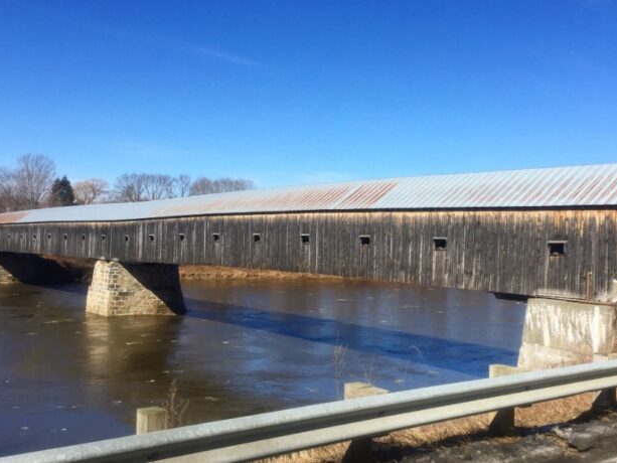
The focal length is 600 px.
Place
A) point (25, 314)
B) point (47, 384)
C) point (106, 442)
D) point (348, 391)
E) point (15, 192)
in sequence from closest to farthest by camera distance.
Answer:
point (106, 442) → point (348, 391) → point (47, 384) → point (25, 314) → point (15, 192)

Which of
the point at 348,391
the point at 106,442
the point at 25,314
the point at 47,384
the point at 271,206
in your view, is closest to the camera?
the point at 106,442

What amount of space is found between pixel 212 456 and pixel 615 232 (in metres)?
9.99

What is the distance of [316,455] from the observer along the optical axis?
160 inches

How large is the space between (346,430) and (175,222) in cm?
2091

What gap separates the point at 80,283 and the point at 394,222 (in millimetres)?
35274

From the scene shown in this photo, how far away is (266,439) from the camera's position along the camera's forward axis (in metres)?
3.26

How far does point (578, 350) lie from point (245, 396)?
7.47 metres

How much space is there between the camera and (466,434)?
4.24 meters

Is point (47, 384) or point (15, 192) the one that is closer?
point (47, 384)

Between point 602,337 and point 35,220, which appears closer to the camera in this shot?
point 602,337

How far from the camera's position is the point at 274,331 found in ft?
78.1

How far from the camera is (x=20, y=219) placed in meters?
36.9

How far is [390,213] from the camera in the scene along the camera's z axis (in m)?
15.1

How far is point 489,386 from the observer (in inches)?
155

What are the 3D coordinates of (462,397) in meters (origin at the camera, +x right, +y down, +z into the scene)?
(1.02, 1.09, 3.89)

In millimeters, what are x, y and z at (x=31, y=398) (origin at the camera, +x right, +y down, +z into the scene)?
(-6347, 3826, 13960)

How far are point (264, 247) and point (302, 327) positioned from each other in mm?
6930

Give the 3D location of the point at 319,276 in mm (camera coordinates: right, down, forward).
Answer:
(929, 3715, 49350)

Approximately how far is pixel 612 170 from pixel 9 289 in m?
37.2

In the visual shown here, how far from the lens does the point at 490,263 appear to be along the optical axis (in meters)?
12.9

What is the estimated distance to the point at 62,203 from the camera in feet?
239

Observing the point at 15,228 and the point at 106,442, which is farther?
the point at 15,228
